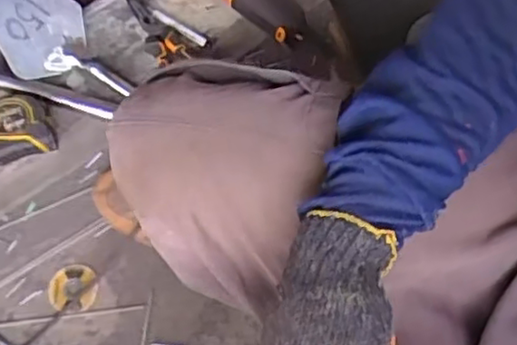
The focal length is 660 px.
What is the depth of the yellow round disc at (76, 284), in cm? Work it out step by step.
Opposite edges: (47, 287), (98, 287)
Physical size ≈ 6.7 cm
Size in pixels = 98 − 47 = 51 px
Depth = focal length × physical size / size in pixels = 660 × 6.7 / 51 = 86.7 cm
